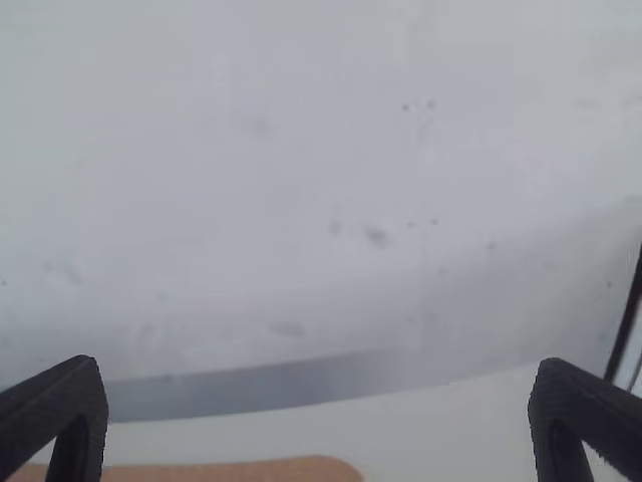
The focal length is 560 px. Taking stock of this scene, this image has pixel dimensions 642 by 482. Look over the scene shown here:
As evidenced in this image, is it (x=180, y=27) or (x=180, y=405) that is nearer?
(x=180, y=27)

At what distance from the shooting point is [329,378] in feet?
2.818

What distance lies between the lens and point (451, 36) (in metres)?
0.588

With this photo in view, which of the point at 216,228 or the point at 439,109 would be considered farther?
the point at 216,228

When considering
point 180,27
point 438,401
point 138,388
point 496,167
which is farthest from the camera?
point 138,388

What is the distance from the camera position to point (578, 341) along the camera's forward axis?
88.6cm

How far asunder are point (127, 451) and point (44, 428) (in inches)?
16.89

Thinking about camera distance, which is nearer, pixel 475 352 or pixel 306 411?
pixel 306 411

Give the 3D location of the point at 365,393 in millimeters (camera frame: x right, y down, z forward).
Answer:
(61, 229, 884)

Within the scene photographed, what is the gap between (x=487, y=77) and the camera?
0.619m

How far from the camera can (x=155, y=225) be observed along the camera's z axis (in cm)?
68.9

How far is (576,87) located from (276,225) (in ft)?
1.444

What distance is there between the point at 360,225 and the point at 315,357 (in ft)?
0.771

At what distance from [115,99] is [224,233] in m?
0.227

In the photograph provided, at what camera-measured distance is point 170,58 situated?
0.574m

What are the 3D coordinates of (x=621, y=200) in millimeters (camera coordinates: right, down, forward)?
(450, -82, 734)

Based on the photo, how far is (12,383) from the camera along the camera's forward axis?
0.822 meters

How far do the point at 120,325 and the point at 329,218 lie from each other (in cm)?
35.3

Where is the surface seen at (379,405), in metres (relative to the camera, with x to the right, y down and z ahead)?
(0.045, 0.134, 0.473)

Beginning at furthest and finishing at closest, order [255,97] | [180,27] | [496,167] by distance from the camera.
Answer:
1. [496,167]
2. [255,97]
3. [180,27]

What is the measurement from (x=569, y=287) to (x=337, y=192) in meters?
0.417

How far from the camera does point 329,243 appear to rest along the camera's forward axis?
0.726 metres

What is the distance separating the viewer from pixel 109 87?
0.584 meters
